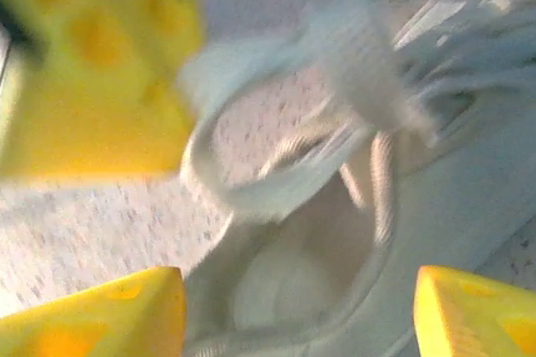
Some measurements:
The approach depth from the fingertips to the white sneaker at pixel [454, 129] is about 6.5 cm.
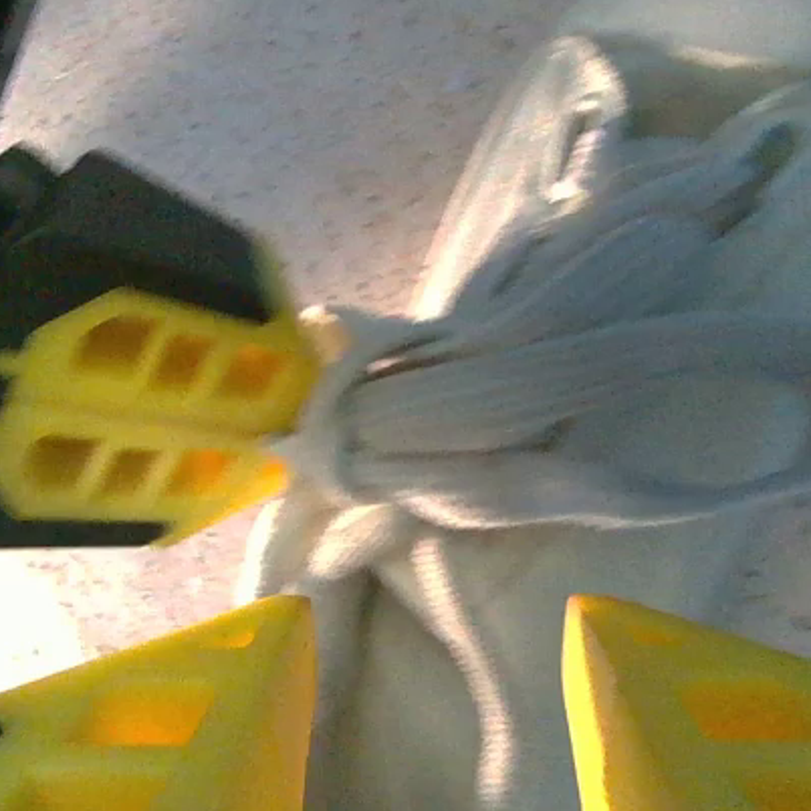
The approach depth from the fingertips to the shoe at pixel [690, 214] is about 6.5 cm.
